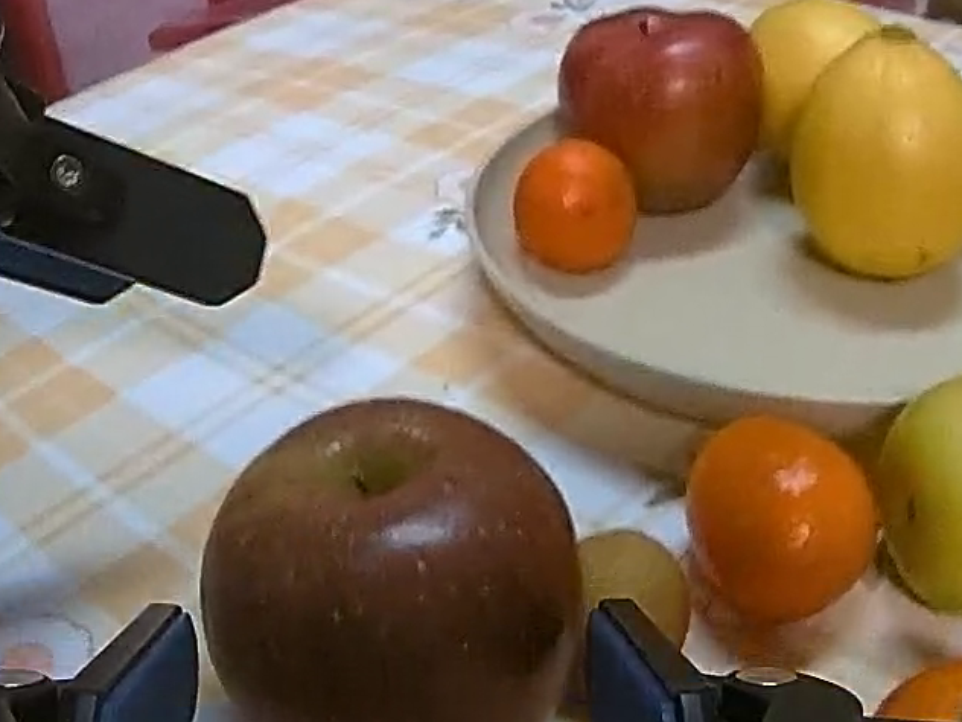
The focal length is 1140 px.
Q: Should a rope on the plate at pixel 717,320 be pulled leftwards to centre it in the frame?
A: yes
Q: Which side edge of the image is the red-yellow apple at pixel 667,87 close to, right or left?
A: right
Q: Is the plate at pixel 717,320 neither left of the centre nor in the exact middle of the photo?
A: yes
Q: If the red-yellow apple at pixel 667,87 is handed over to where the lemon at pixel 886,148 sits, which way does it travel in the image, right or left?
A: right
